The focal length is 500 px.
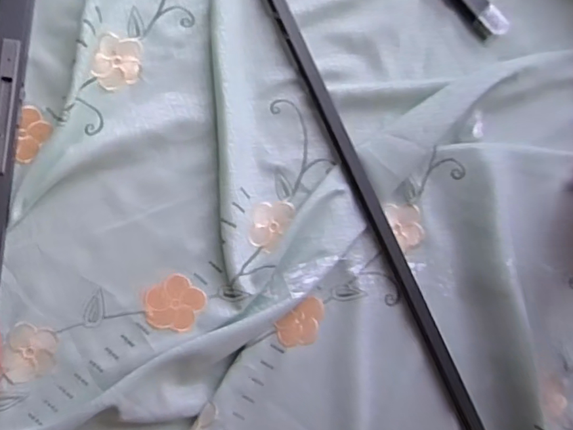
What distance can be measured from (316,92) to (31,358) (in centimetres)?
41.0

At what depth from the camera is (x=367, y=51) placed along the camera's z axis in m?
0.605

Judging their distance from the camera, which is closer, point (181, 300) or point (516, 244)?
point (181, 300)

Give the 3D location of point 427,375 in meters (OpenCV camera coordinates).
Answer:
(0.151, 0.177, 0.556)

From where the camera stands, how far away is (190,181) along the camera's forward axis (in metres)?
0.525

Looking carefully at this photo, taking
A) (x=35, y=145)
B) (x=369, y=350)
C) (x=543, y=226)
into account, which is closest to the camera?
(x=35, y=145)

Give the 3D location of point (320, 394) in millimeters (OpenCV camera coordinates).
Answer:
(35, 193, 523)

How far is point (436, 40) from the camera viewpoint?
2.055 feet

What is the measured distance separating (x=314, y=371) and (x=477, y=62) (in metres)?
0.398

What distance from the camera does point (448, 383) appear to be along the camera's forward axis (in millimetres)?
551

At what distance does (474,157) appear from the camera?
23.30 inches

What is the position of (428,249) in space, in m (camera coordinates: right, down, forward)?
(0.155, 0.042, 0.590)

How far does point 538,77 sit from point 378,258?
0.896 ft

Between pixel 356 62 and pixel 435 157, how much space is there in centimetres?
13.9

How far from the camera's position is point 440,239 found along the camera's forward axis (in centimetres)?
59.0

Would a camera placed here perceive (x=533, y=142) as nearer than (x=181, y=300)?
No

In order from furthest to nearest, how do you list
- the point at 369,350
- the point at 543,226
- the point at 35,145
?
the point at 543,226 > the point at 369,350 > the point at 35,145

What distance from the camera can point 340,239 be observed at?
54.2 cm

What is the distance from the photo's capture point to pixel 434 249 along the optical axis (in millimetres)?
589

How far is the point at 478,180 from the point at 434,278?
0.381 ft

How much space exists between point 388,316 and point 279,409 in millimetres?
157

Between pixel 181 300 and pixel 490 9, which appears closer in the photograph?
pixel 181 300

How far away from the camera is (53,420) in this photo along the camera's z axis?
44.3 cm
